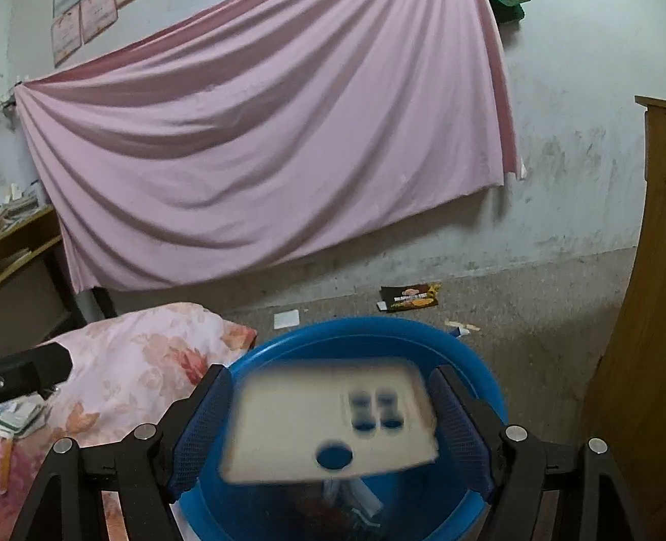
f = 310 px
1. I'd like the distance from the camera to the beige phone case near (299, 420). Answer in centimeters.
Roughly 9.2 centimeters.
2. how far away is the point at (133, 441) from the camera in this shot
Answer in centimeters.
About 5.9 centimeters.
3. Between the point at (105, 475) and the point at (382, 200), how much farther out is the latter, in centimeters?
89.6 centimeters, approximately.
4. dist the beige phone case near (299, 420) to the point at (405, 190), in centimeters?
Close to 92.0 centimeters.
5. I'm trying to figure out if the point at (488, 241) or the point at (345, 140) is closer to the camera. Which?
The point at (345, 140), I think.
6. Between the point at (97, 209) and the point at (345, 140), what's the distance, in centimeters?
Looks like 91.3 centimeters.
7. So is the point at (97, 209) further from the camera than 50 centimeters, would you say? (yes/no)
yes
